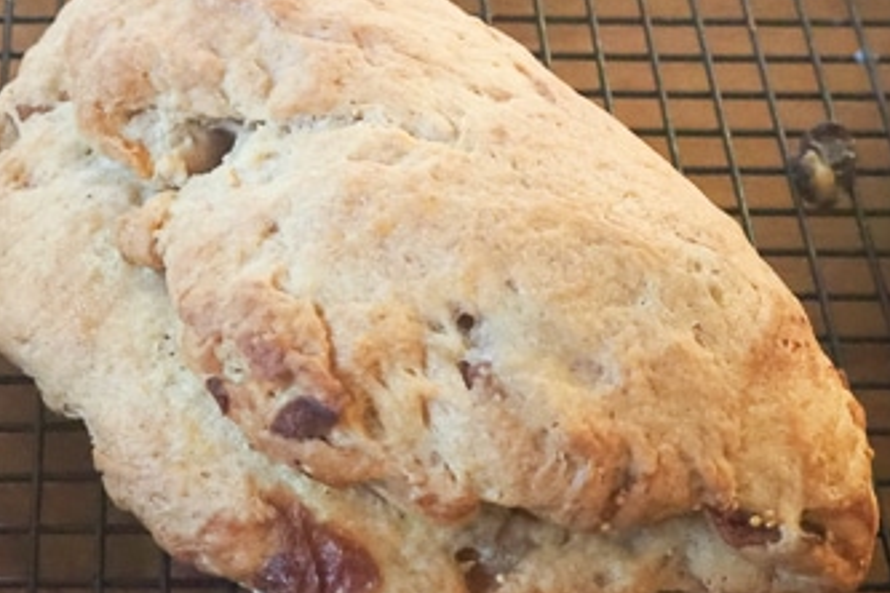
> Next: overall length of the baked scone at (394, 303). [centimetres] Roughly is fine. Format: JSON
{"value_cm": 13}
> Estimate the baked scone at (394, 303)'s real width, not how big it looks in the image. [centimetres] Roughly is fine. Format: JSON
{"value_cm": 8}
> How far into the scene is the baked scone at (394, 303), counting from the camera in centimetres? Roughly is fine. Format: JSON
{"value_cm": 37}
